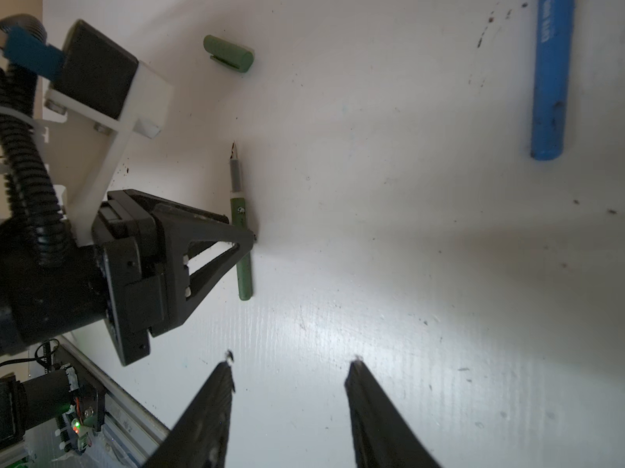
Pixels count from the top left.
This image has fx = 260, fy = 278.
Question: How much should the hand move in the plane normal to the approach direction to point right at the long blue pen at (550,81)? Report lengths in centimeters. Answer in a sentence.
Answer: Aligning the claw with the long blue pen at (550,81) in gripper coordinates takes 11.3 centimeters to the right and 9.0 centimeters up.

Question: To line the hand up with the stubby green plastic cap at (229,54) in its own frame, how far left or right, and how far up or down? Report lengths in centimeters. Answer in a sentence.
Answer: The alignment correction needed for the stubby green plastic cap at (229,54) in the tool frame is 4.7 centimeters to the left and 11.1 centimeters up.

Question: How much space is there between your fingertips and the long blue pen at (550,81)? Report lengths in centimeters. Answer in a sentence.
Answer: Measured from the fingertips, the long blue pen at (550,81) is 15.7 centimeters away.

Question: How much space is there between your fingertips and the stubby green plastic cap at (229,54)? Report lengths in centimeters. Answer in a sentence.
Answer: Measured from the fingertips, the stubby green plastic cap at (229,54) is 22.8 centimeters away.

